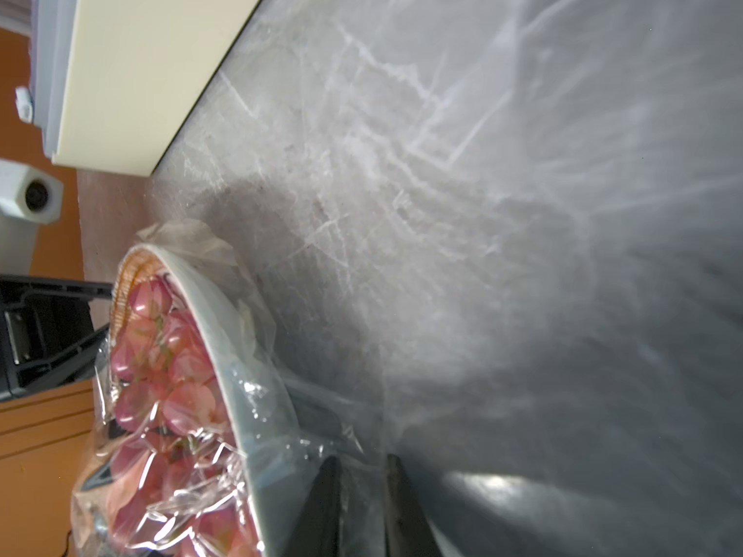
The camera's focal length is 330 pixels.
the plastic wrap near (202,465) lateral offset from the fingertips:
5.6cm left
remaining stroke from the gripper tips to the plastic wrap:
1.4cm
